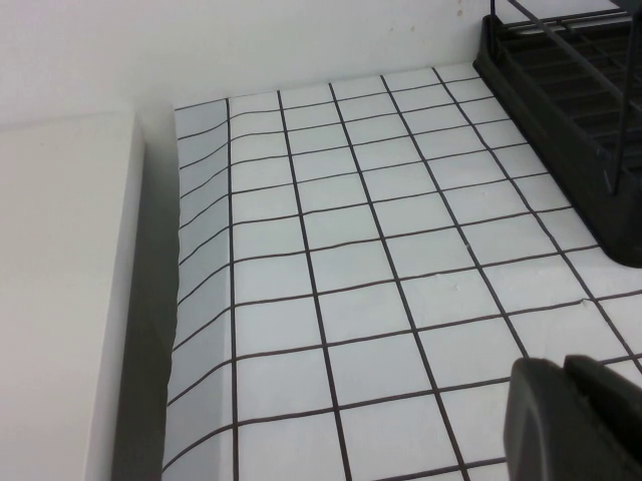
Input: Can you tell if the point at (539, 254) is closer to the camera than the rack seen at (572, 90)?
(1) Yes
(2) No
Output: (1)
